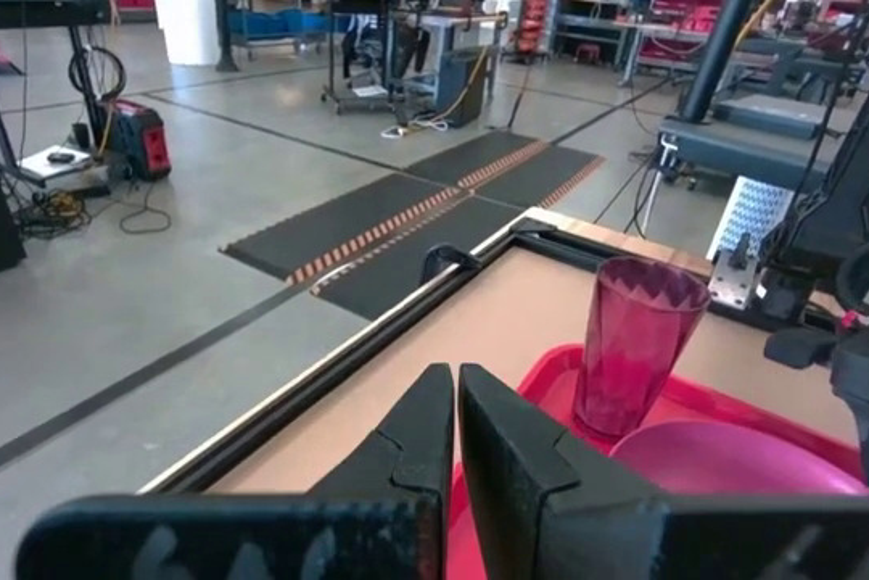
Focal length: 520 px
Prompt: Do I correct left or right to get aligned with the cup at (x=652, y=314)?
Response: right

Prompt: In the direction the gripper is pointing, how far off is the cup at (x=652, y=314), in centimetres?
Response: 27.3

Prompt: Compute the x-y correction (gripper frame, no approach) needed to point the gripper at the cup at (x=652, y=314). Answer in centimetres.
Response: right by 17.5, down by 9.5

